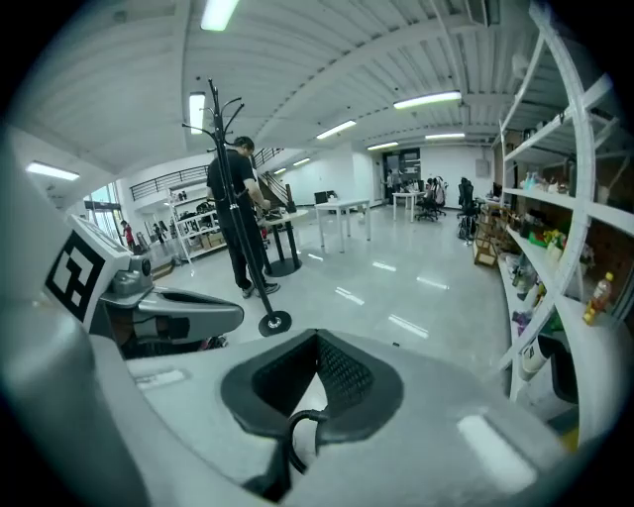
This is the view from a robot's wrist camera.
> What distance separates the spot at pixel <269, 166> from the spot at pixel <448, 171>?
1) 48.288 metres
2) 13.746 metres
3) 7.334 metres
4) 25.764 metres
3
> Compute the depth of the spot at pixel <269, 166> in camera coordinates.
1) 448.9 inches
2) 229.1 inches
2
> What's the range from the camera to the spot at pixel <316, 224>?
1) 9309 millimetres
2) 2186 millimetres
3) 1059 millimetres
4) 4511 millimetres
4
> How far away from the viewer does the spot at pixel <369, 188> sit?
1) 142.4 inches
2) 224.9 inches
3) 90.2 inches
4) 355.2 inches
2
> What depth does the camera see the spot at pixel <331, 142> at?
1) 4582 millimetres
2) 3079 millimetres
1
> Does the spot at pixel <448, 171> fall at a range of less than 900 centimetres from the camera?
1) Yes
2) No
1
